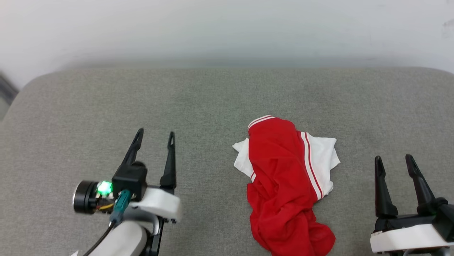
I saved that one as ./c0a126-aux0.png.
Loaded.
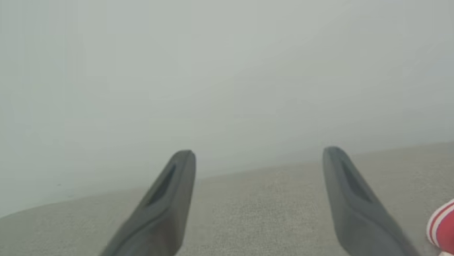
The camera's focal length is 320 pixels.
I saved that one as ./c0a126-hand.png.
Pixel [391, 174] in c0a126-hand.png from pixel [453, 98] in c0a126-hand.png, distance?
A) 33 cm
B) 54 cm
A)
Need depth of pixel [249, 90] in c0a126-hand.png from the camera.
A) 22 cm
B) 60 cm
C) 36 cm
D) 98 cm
B)
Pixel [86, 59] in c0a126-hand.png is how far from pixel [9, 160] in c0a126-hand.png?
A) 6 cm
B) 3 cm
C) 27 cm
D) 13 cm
C)
